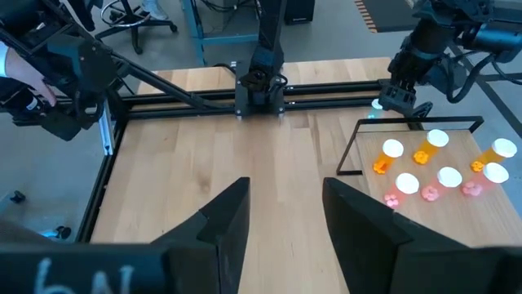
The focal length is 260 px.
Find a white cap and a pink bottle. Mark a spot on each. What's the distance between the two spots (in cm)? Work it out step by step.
White cap: at (406, 182), depth ≈ 33.9 cm
Pink bottle: at (446, 180), depth ≈ 33.7 cm
Gap in the image plane ≈ 5.1 cm
Depth gap = 33.9 − 33.7 = 0.2 cm
Straight-line distance = √(gap in the image plane² + depth gap²) = √(5.1² + 0.2²) = 5.1 cm
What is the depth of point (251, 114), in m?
0.67
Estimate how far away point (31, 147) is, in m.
1.67
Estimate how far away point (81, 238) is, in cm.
51.8
